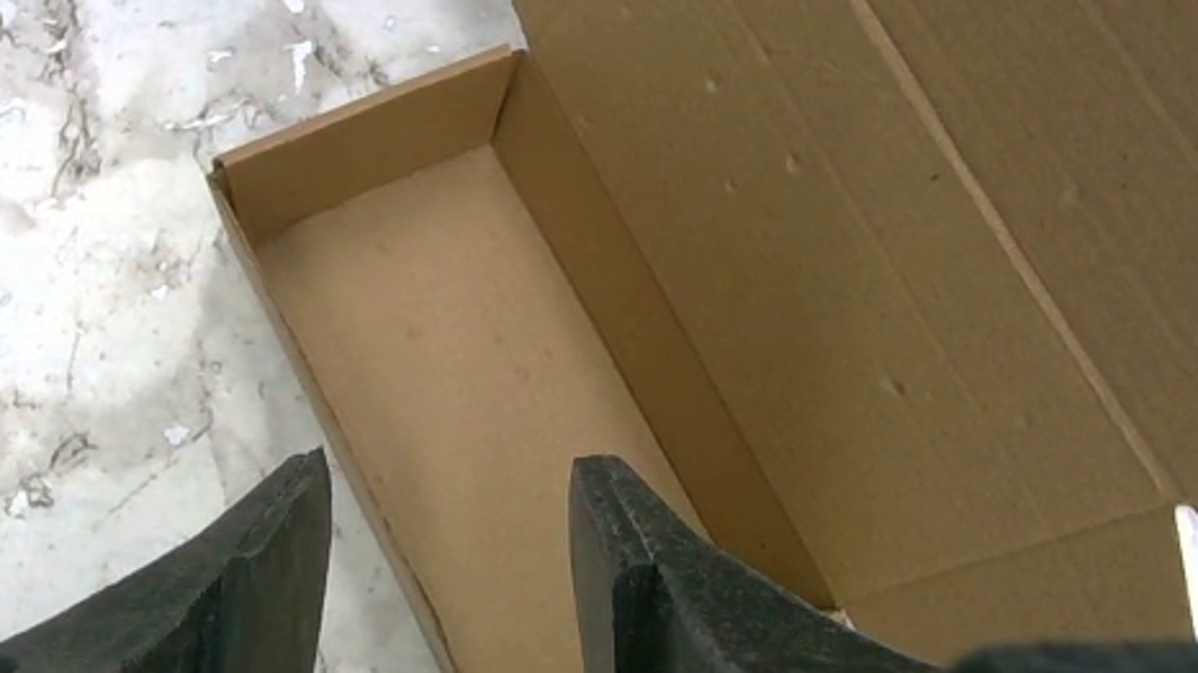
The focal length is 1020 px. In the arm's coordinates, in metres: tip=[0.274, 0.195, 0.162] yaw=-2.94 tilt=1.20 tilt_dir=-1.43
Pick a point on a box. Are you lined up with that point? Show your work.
Box: at (877, 209)
Where the gripper would land if it went straight down: (385, 564)
Gap right in the image ~ 0.095 m
Gap up in the image ~ 0.064 m
Image right, in the arm's axes = (cos(yaw), sin(yaw)) = (cos(-2.94), sin(-2.94)) = (-0.980, -0.200)
Image up, in the arm's axes = (-sin(yaw), cos(yaw)) = (0.200, -0.980)
Move = gap right * image right + gap up * image up = 0.095 * (-0.980, -0.200) + 0.064 * (0.200, -0.980) = (-0.080, -0.082) m
New position = tip + move = (0.274, 0.195) + (-0.080, -0.082) = (0.194, 0.113) m
Distance to move = sqrt((-0.080)**2 + (-0.082)**2) = 0.115 m
Lined up (within 0.02 m)? 0.115 >= 0.02, so no
